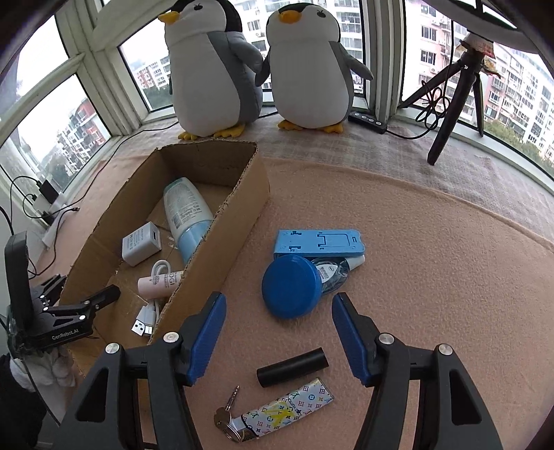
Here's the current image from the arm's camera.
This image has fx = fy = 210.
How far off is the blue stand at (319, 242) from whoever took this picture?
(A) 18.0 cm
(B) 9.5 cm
A
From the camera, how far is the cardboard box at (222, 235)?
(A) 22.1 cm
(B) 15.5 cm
B
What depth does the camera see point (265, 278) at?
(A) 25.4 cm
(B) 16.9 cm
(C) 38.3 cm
B
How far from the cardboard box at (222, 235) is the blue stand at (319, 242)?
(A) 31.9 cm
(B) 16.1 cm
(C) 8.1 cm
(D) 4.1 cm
C
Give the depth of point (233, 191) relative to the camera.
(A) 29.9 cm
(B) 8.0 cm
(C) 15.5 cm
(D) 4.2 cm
C
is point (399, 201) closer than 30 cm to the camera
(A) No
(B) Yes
B
